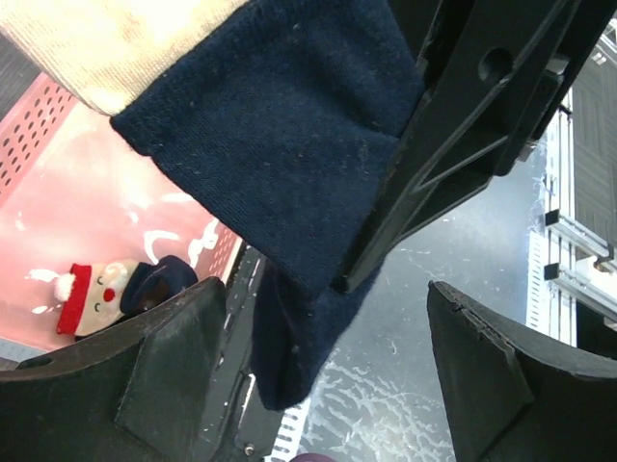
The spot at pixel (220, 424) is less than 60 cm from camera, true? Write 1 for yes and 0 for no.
1

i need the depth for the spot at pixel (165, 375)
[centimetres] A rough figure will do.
10 cm

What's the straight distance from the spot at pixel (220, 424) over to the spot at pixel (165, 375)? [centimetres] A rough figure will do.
35 cm

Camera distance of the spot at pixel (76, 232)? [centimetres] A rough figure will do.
41 cm

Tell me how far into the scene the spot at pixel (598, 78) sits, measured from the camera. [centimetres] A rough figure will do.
324 cm

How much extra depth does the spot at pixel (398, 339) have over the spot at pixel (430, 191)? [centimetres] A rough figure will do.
39 cm

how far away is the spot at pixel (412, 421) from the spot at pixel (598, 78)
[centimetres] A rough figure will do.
384 cm

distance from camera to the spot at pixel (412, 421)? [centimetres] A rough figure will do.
50 cm

